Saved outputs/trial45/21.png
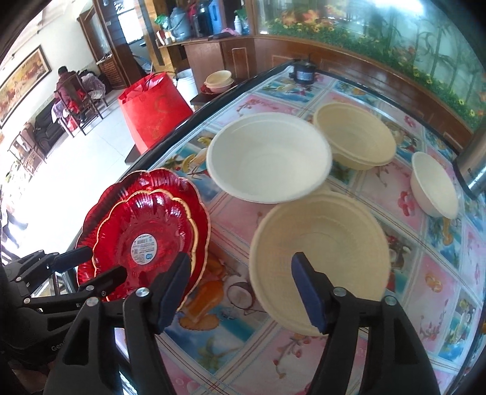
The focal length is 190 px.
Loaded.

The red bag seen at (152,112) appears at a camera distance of 49.6 cm.
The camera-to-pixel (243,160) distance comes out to 27.1 cm.
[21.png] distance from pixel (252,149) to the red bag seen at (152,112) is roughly 43.2 cm
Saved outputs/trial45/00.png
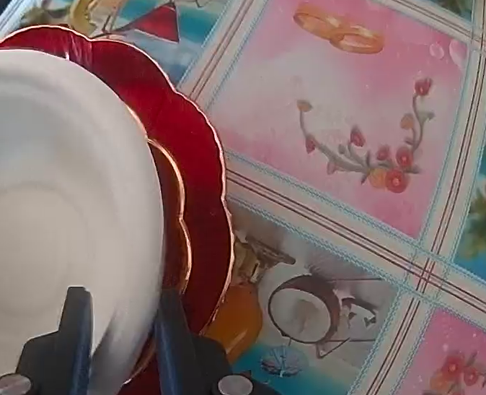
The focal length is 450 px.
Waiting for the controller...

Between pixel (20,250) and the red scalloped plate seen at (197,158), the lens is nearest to pixel (20,250).
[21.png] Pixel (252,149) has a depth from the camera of 27.4 cm.
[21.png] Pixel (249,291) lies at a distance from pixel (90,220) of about 24.0 cm.
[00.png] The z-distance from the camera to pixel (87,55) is 18.6 cm.
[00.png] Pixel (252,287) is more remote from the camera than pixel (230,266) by 4.5 cm.
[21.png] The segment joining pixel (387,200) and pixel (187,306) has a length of 30.6 cm.
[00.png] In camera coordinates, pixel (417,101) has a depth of 22.5 cm.
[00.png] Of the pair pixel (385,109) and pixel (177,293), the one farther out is pixel (385,109).
